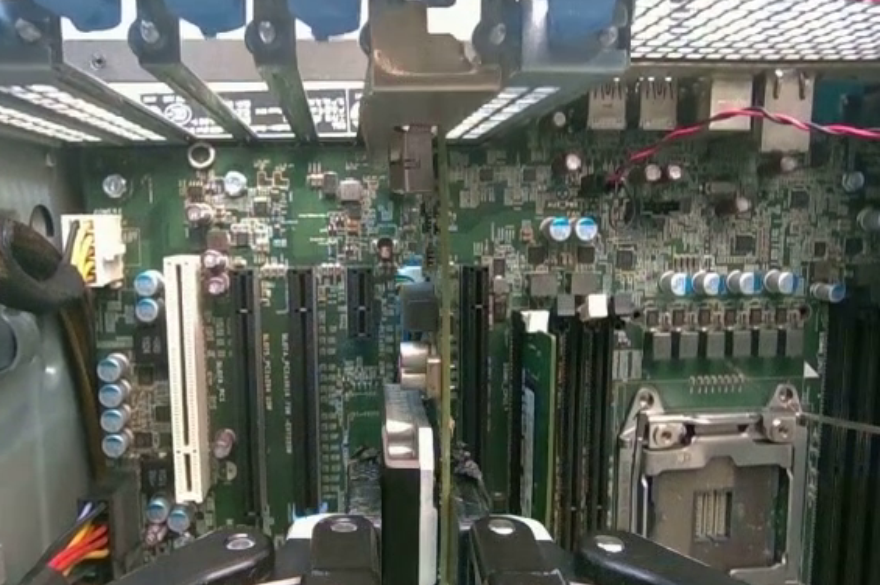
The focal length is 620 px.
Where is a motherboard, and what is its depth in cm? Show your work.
Location: (639, 316)
Opposite edges: (96, 303), (824, 355)
Span in the image = √((824 - 96)² + (355 - 303)²) = 730 px
True span ≈ 27.5 cm
Depth = focal length × true span / span in the image = 620 × 27.5 / 730 = 23.4 cm
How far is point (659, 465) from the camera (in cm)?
22.9
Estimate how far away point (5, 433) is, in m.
0.18
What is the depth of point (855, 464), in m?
0.24
